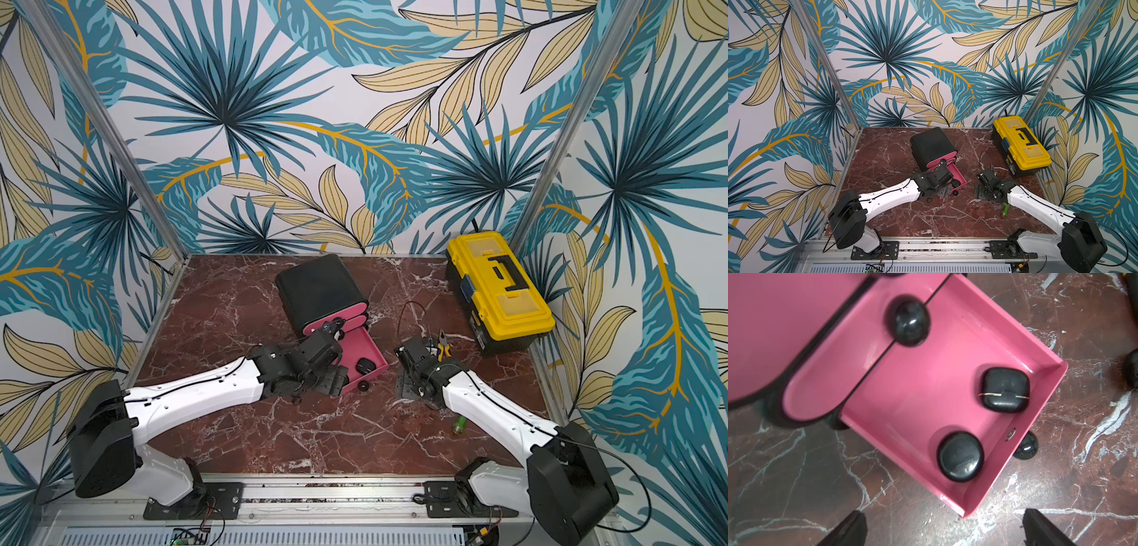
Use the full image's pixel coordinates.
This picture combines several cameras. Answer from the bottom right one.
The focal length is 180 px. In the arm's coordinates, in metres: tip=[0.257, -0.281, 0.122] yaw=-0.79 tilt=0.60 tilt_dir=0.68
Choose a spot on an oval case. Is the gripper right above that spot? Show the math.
Oval case: at (960, 456)
Where the gripper would land: (938, 481)
Gap right in the picture ≈ 0.022 m
Gap up in the picture ≈ 0.022 m
Picture right, in the arm's axes = (cos(yaw), sin(yaw)) = (cos(-0.79), sin(-0.79)) = (0.704, -0.710)
Picture up, in the arm's axes = (-sin(yaw), cos(yaw)) = (0.710, 0.704)
Move = gap right × picture right + gap up × picture up = 0.022 × (0.704, -0.710) + 0.022 × (0.710, 0.704) = (0.031, 0.000) m
Target = tip + move = (0.257, -0.281) + (0.031, 0.000) = (0.288, -0.281) m
Distance to move = √(0.031² + 0.000²) = 0.031 m
Lined up (within 0.02 m)? 0.031 ≥ 0.02, so no
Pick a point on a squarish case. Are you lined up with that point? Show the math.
Squarish case: at (1005, 389)
Where the gripper would land: (938, 481)
Gap right in the picture ≈ 0.067 m
Gap up in the picture ≈ 0.084 m
Picture right, in the arm's axes = (cos(yaw), sin(yaw)) = (cos(-0.79), sin(-0.79)) = (0.704, -0.710)
Picture up, in the arm's axes = (-sin(yaw), cos(yaw)) = (0.710, 0.704)
Move = gap right × picture right + gap up × picture up = 0.067 × (0.704, -0.710) + 0.084 × (0.710, 0.704) = (0.107, 0.012) m
Target = tip + move = (0.257, -0.281) + (0.107, 0.012) = (0.364, -0.269) m
Distance to move = √(0.107² + 0.012²) = 0.108 m
Lined up (within 0.02 m)? 0.108 ≥ 0.02, so no
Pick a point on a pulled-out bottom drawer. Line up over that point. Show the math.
Pulled-out bottom drawer: at (923, 393)
Where the gripper would land: (938, 481)
Gap right in the picture ≈ -0.016 m
Gap up in the picture ≈ 0.085 m
Picture right, in the arm's axes = (cos(yaw), sin(yaw)) = (cos(-0.79), sin(-0.79)) = (0.704, -0.710)
Picture up, in the arm's axes = (-sin(yaw), cos(yaw)) = (0.710, 0.704)
Move = gap right × picture right + gap up × picture up = -0.016 × (0.704, -0.710) + 0.085 × (0.710, 0.704) = (0.049, 0.071) m
Target = tip + move = (0.257, -0.281) + (0.049, 0.071) = (0.306, -0.210) m
Distance to move = √(0.049² + 0.071²) = 0.086 m
Lined up already (within 0.02 m)? 0.086 ≥ 0.02, so no
